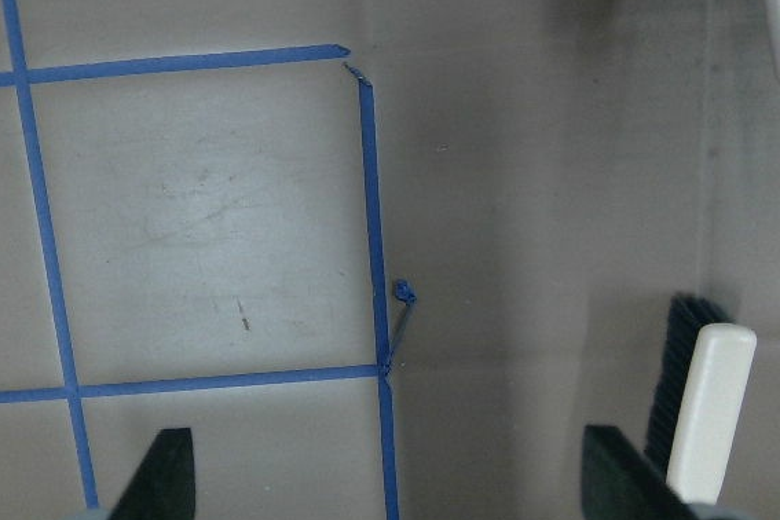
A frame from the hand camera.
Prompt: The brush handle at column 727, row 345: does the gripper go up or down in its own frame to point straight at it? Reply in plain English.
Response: To aim directly at the brush handle at column 727, row 345, the end effector must shift, in its own frame, down.

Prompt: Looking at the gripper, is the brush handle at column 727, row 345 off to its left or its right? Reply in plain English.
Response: To reach the brush handle at column 727, row 345, the hand has to go right.

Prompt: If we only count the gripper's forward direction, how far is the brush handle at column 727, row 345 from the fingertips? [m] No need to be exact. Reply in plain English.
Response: Counting only the direction the gripper points, the brush handle at column 727, row 345 is ahead of the jaw tips by 0.26 m.

